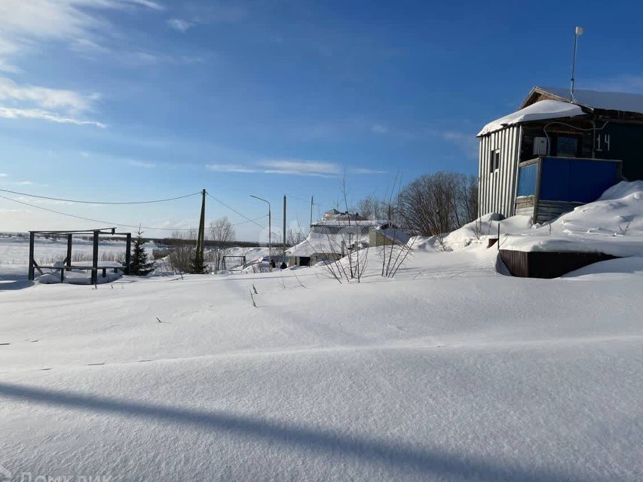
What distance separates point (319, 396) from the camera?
6.00ft

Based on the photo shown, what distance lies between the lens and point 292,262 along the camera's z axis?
99.1 feet

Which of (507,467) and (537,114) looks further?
(537,114)

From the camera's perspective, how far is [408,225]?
1481 centimetres

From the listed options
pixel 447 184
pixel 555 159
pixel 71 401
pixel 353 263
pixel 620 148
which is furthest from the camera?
pixel 447 184

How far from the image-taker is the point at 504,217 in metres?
11.5

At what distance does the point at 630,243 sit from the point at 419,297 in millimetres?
3299

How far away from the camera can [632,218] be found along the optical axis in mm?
7603

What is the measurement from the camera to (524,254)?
5.65 metres

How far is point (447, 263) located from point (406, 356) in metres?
4.11

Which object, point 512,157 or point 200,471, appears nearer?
point 200,471

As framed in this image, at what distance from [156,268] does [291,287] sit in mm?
22298

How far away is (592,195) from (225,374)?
385 inches

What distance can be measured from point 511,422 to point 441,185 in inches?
810

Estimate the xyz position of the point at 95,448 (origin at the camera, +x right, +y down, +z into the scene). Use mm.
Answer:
(-700, 643, 1428)

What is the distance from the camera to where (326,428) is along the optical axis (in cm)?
156

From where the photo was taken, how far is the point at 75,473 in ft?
4.34

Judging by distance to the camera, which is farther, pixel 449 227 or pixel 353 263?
pixel 449 227

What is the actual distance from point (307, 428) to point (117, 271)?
15.5 metres

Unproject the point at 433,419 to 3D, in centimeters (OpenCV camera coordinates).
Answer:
(39, 63, 162)

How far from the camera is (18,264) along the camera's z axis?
2604 cm

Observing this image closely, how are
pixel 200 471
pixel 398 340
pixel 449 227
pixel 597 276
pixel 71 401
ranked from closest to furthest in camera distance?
1. pixel 200 471
2. pixel 71 401
3. pixel 398 340
4. pixel 597 276
5. pixel 449 227

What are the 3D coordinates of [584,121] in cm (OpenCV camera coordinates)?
(639, -290, 1127)
